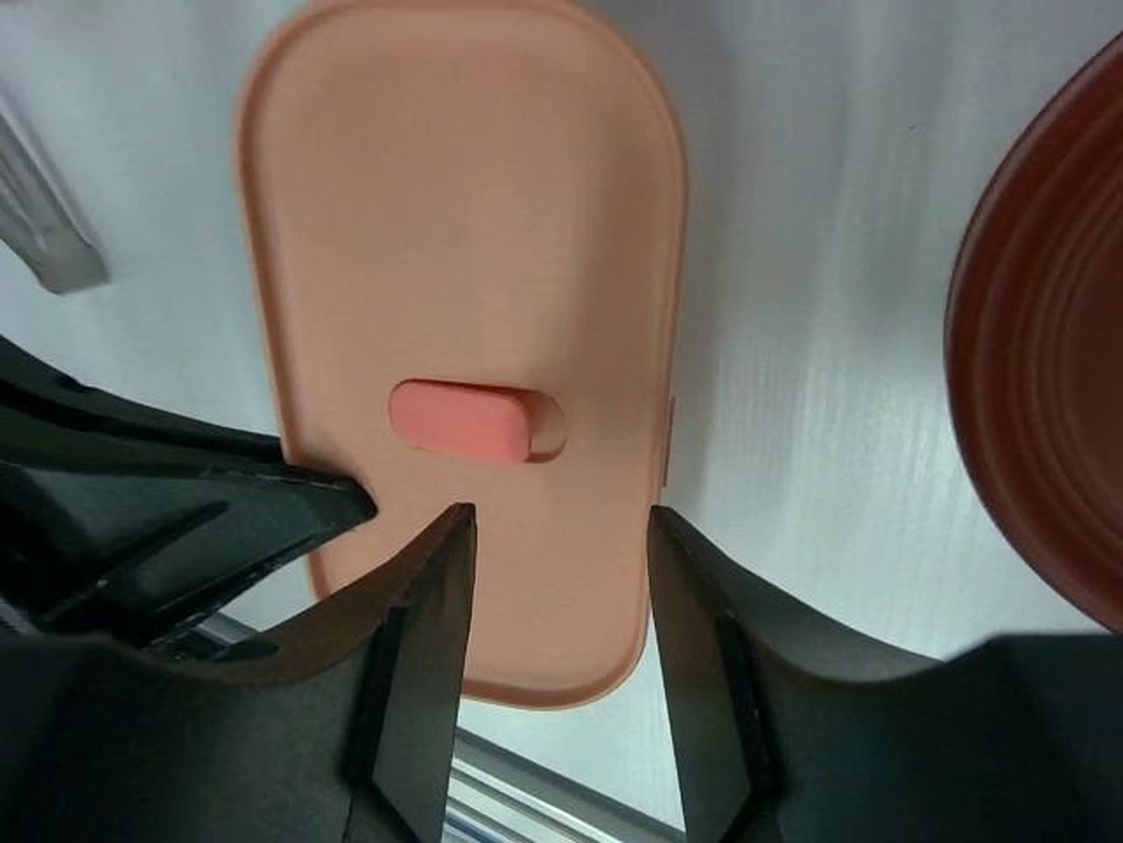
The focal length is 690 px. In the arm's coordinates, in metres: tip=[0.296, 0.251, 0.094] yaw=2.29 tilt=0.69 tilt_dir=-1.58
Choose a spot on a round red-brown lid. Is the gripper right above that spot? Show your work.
Round red-brown lid: at (1036, 306)
Going straight down, the gripper lands at: (612, 473)
Offset right in the image ≈ 0.076 m
Offset up in the image ≈ 0.052 m
Image right, in the arm's axes = (cos(yaw), sin(yaw)) = (cos(2.29), sin(2.29)) = (-0.659, 0.752)
Image up, in the arm's axes = (-sin(yaw), cos(yaw)) = (-0.752, -0.659)
Move = offset right × image right + offset up × image up = 0.076 × (-0.659, 0.752) + 0.052 × (-0.752, -0.659) = (-0.089, 0.023) m
Goal = tip + move = (0.296, 0.251) + (-0.089, 0.023) = (0.207, 0.274) m
Length of the move = √((-0.089)² + 0.023²) = 0.092 m
Lined up (within 0.02 m)? 0.092 ≥ 0.02, so no
